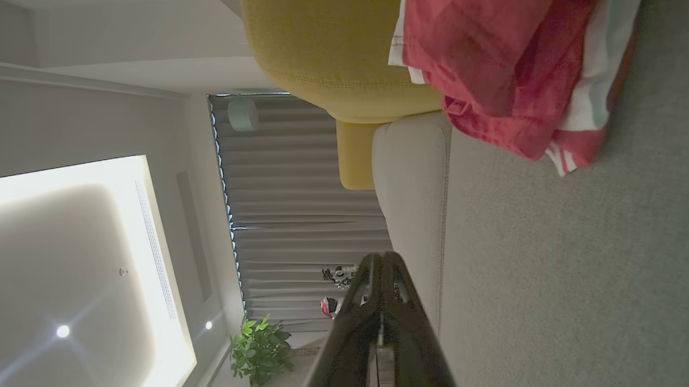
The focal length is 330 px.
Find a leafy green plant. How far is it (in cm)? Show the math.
Pixel: (258, 353)
Edges: (233, 371), (283, 331)
Span in pixels = sqrt((283 - 233)^2 + (371 - 331)^2) = 64 px
Physical span: about 67.4 cm
Depth = focal length * physical span / span in pixels = 330 * 67.4 / 64 = 347.5 cm
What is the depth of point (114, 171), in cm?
240.0
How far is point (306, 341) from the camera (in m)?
4.114
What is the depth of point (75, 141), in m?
2.116
